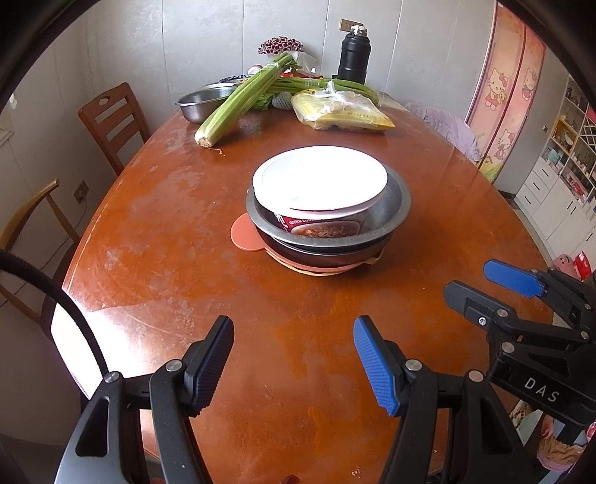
direct distance the surface at (415, 343)–the dark bowl located at (324, 249) (mm) ... 125
the white lid located at (320, 184) depth (mm) ... 173
the surface at (241, 164) observed depth (mm) ... 326
the steel bowl located at (398, 202) distance from lens (mm) ... 174
the white lid located at (320, 184) ↔ the surface at (337, 66) distance (mm) ... 1176
closer one (the surface at (337, 66), the dark bowl located at (324, 249)) ... dark bowl located at (324, 249)
the steel bowl located at (398, 202) to the surface at (218, 402) dist (mm) ... 217
